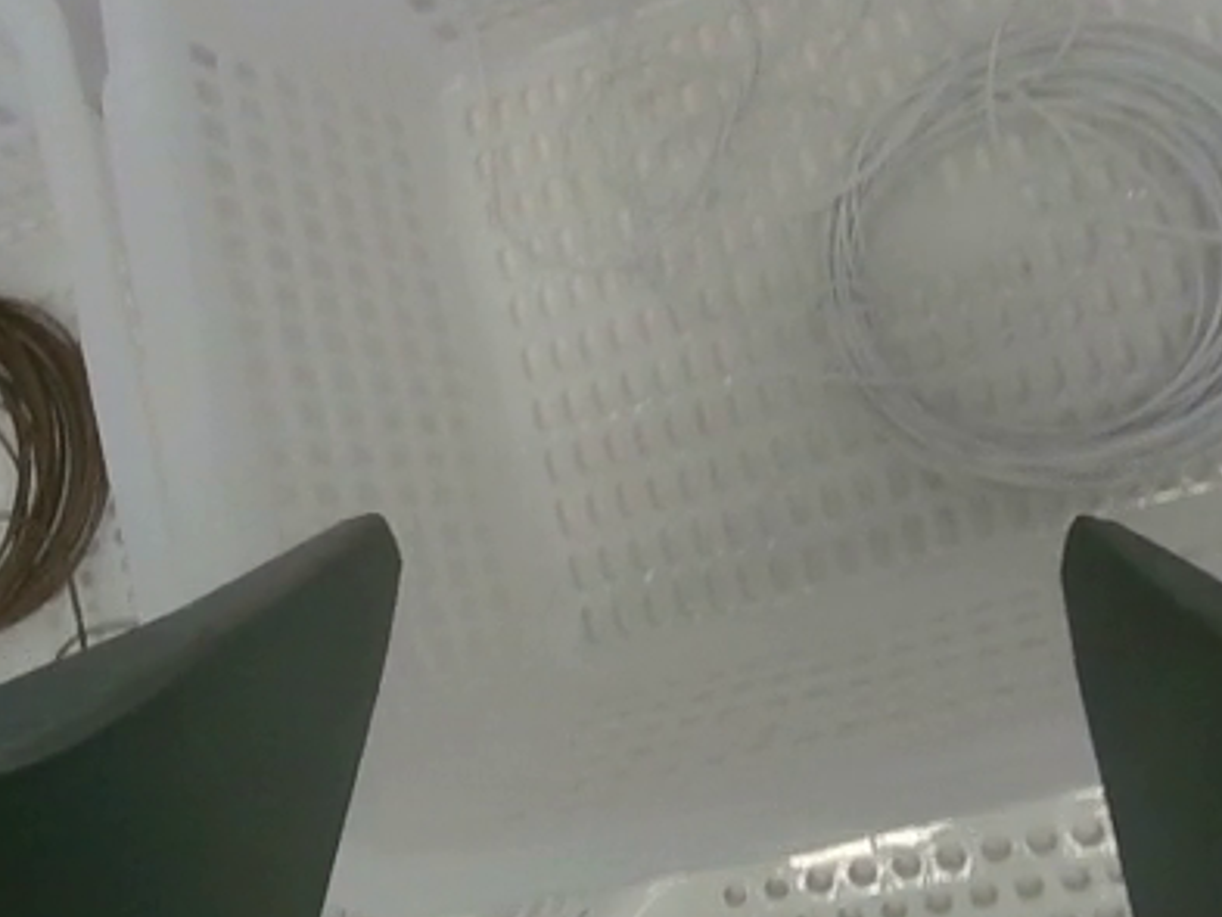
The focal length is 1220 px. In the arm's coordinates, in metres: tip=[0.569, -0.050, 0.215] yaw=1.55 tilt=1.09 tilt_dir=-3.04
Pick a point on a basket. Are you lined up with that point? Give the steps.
Basket: pixel (704, 629)
Going straight down, the gripper lands at: (886, 618)
Gap right in the picture ≈ -0.052 m
Gap up in the picture ≈ -0.003 m
Picture right, in the arm's axes = (cos(yaw), sin(yaw)) = (cos(1.55), sin(1.55)) = (0.021, 1.000)
Picture up, in the arm's axes = (-sin(yaw), cos(yaw)) = (-1.000, 0.021)
Move = gap right × picture right + gap up × picture up = -0.052 × (0.021, 1.000) + (-0.003) × (-1.000, 0.021) = (0.002, -0.052) m
Target = tip + move = (0.569, -0.050) + (0.002, -0.052) = (0.571, -0.102) m
Distance to move = √(0.002² + (-0.052)²) = 0.052 m
Lined up (within 0.02 m)? 0.052 ≥ 0.02, so no
